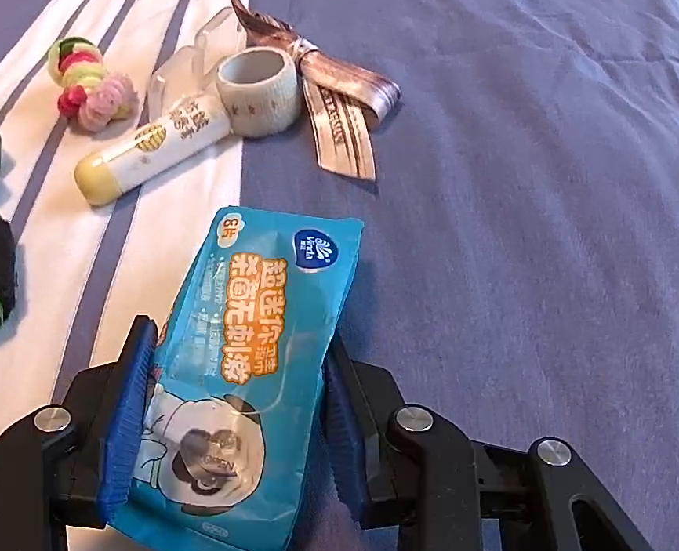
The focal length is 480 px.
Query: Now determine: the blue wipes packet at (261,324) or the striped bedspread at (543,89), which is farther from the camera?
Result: The striped bedspread.
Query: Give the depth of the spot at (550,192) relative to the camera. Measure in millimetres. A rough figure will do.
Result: ~163 millimeters.
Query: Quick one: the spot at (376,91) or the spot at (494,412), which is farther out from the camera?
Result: The spot at (376,91).
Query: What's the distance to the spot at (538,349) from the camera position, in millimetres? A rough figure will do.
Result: ~129 millimeters.
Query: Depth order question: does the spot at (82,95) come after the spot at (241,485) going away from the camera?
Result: Yep.
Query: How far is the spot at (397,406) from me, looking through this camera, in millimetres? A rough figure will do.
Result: ~90 millimeters.
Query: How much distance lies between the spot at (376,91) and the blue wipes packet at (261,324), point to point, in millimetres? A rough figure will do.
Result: ~117 millimeters.
